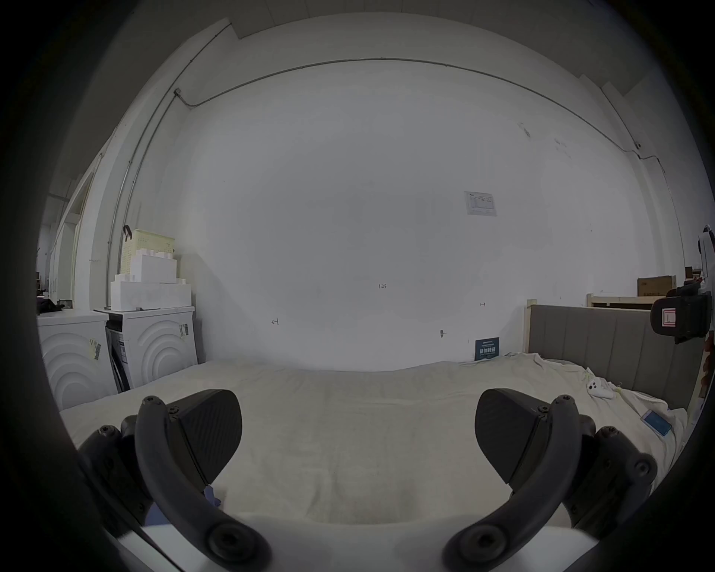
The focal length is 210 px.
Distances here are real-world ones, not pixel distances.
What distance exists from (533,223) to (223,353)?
7.722 feet

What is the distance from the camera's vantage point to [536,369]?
0.717 meters

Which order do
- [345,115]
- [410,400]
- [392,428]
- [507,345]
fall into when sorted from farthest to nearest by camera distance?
1. [345,115]
2. [507,345]
3. [410,400]
4. [392,428]

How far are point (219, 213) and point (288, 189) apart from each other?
561mm

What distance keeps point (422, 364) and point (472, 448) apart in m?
0.750

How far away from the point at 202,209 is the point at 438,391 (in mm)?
1907

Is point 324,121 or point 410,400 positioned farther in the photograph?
point 324,121

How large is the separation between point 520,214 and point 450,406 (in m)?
1.322

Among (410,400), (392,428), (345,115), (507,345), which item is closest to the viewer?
(392,428)

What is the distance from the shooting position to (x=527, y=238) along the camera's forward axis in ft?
3.658

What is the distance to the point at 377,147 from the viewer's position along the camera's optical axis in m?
1.188

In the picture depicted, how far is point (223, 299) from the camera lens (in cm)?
123.1

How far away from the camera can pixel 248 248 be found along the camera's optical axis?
122.4 cm

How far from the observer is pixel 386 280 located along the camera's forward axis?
3.818 feet

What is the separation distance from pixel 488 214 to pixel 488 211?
2.2cm

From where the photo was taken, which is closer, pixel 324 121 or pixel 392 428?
pixel 392 428

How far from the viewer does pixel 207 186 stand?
1266mm

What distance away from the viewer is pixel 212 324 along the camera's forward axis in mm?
1232

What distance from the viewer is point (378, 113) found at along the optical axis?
47.11 inches

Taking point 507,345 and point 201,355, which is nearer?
point 507,345

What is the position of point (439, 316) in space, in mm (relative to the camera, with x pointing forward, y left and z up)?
(1140, -467, -173)

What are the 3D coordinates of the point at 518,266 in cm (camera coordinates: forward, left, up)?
(111.6, -104.3, 13.3)

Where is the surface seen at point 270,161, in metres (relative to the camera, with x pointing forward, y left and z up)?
(1.226, 0.608, 0.870)
